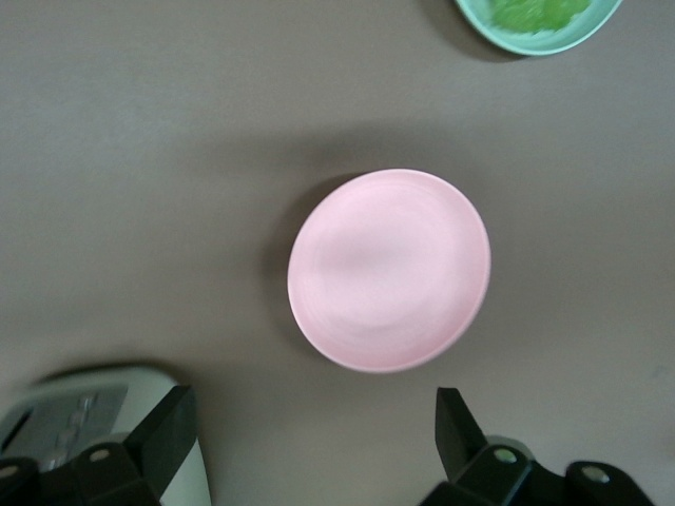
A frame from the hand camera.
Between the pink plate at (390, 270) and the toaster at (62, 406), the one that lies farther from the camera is the pink plate.
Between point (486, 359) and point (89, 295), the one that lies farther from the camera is point (486, 359).
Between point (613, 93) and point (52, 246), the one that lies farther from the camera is point (613, 93).
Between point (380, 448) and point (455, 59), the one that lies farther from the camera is point (380, 448).
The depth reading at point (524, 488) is 3.8 inches.
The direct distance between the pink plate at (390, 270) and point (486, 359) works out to 7.0 inches.
